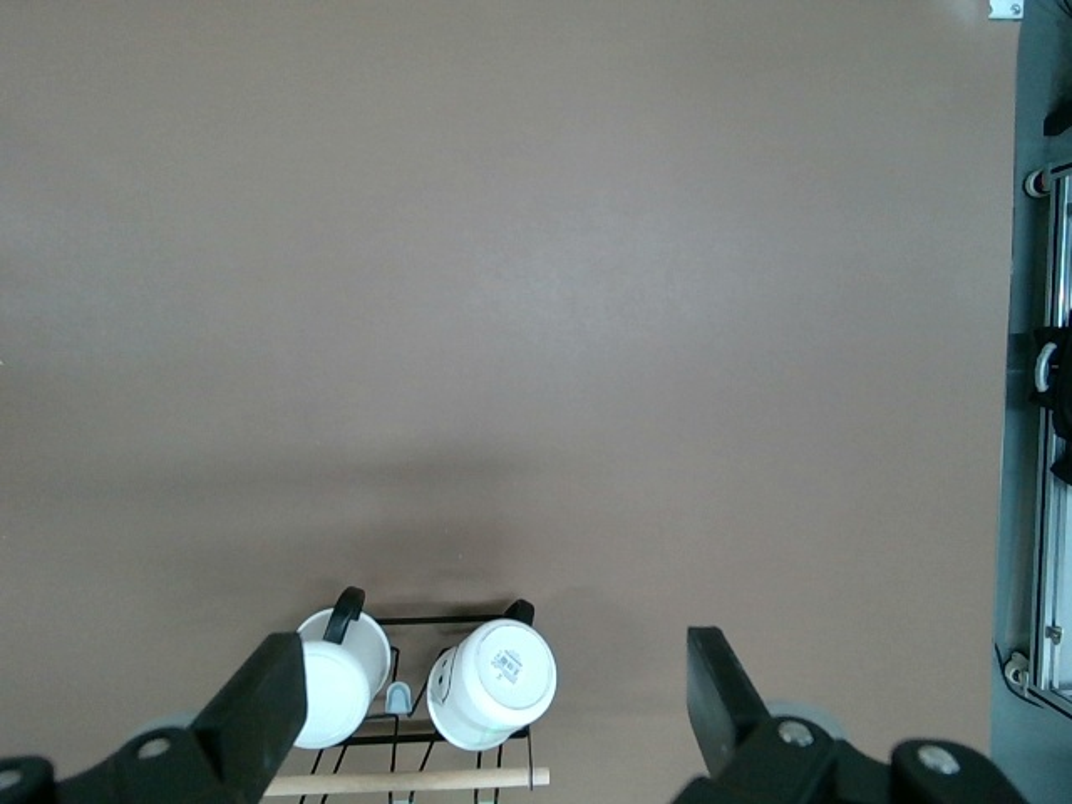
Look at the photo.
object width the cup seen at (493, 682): 3.3 in
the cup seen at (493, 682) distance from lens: 20.8 in
